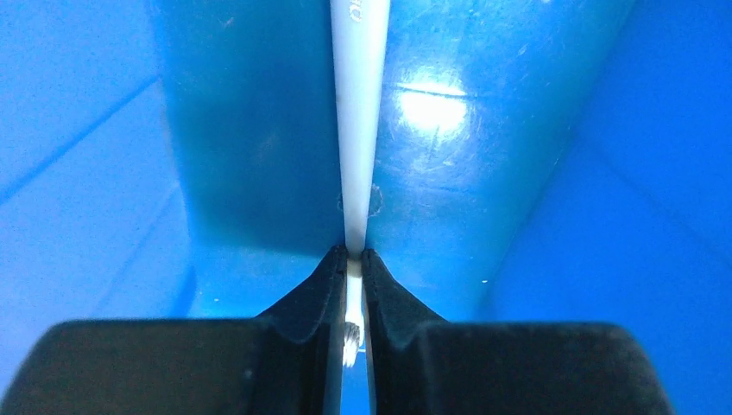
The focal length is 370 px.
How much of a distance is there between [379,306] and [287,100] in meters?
0.067

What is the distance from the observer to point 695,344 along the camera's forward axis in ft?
0.248

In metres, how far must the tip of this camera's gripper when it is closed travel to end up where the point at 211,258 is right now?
0.057

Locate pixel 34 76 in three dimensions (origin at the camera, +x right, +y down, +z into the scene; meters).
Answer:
(-0.060, -0.025, 0.068)

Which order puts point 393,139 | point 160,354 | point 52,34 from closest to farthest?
point 160,354 → point 52,34 → point 393,139

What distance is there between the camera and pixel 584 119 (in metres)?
0.114

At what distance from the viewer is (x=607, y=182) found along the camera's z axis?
0.103 m

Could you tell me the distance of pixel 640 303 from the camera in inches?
3.49

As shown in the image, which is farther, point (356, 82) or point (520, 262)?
point (520, 262)

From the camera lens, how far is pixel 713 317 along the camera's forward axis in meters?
0.073

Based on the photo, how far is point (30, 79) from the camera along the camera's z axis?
0.221 ft

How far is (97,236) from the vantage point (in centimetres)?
9.1

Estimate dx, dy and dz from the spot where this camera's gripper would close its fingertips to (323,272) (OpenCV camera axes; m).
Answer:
(-0.008, 0.001, -0.038)

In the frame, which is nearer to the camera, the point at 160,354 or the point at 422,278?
the point at 160,354

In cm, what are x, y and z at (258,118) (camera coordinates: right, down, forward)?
(-3.1, -2.9, 11.6)

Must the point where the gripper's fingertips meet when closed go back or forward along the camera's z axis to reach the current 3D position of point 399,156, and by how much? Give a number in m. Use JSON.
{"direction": "back", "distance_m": 0.025}

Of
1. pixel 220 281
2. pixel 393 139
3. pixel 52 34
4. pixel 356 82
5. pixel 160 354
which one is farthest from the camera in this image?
pixel 220 281

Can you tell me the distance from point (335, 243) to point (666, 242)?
0.332ft

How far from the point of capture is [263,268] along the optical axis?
15.5 centimetres

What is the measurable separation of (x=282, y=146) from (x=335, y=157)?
0.018 metres

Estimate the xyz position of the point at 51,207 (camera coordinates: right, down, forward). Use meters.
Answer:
(-0.063, -0.001, 0.076)

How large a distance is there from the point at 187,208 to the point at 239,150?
0.034 metres

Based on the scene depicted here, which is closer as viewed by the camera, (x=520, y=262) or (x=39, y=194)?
(x=39, y=194)

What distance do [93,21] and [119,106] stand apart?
0.78 inches

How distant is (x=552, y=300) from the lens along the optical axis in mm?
120

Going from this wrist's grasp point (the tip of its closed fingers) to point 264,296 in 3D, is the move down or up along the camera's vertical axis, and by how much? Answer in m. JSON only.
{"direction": "down", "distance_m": 0.021}

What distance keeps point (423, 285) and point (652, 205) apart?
0.092m
